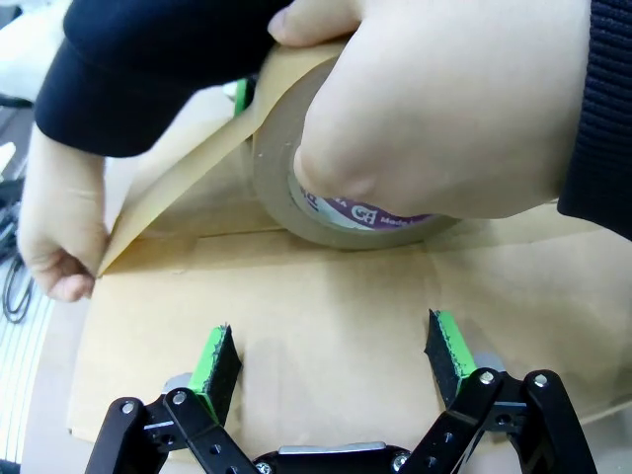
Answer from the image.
**Question:** Is the surface at (78, 313) nearer than 160 millimeters to the camera or not?
**Answer:** no

**Question:** distance from camera to the surface at (12, 229) in mm? Digits only.
**Answer:** 572

**Question:** How much more remote from the camera is the surface at (128, 169) than the surface at (67, 349) in mm? Digits only.
**Answer:** 137

